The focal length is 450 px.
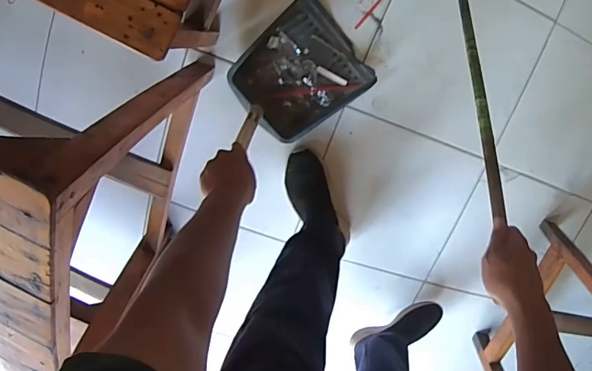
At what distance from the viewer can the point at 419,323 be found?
123.5 centimetres

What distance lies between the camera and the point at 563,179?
112.0 cm

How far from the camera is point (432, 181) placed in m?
1.159

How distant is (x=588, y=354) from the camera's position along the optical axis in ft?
4.734

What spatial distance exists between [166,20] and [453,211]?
907 millimetres

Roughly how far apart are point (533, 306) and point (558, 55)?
2.740ft

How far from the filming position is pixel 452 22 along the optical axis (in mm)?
960

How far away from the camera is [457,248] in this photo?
124.4 cm

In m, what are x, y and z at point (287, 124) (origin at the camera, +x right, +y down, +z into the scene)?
(-0.020, -0.140, 1.057)

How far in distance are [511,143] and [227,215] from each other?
85.8 cm

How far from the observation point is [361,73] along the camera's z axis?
1.015 m

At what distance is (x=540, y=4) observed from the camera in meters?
0.916

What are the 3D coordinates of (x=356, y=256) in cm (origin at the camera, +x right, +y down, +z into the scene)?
(16.7, 20.0, 126.6)

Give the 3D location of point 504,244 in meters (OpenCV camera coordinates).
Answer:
(0.247, 0.075, 0.502)

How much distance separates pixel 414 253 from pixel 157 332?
1.017 meters

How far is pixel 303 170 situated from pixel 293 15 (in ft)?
1.167

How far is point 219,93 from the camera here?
3.536 feet
